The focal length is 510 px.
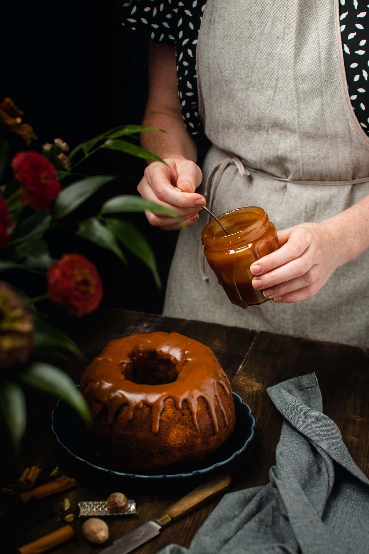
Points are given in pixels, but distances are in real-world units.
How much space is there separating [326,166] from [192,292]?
0.56 m

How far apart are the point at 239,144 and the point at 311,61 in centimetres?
28

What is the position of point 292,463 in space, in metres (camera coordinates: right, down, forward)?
(0.18, 0.31, 0.84)

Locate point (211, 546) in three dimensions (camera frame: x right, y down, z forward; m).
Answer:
(0.04, 0.36, 0.68)

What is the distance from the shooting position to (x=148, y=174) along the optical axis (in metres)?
1.17

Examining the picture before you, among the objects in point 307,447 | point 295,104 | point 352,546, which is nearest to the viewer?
point 352,546

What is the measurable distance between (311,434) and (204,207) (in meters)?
0.47

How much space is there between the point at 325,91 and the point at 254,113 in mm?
186

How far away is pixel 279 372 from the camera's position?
1137 mm

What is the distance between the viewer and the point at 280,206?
138 cm

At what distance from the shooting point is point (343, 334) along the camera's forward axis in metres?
1.44

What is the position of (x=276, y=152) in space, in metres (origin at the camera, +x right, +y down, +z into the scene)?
(0.24, -0.33, 1.34)

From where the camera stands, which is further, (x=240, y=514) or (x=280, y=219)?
(x=280, y=219)

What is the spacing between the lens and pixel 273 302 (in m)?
1.46

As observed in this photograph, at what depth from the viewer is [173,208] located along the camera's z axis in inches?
42.9

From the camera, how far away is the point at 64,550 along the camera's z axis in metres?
0.69

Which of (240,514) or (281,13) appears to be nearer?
(240,514)

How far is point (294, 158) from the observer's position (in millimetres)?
1324

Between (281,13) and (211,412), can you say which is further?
(281,13)

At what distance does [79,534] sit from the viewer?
71cm

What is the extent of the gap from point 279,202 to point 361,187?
0.69ft

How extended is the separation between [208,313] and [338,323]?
388 mm

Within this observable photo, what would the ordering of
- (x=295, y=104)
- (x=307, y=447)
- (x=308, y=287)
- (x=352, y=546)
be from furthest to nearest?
(x=295, y=104)
(x=308, y=287)
(x=307, y=447)
(x=352, y=546)
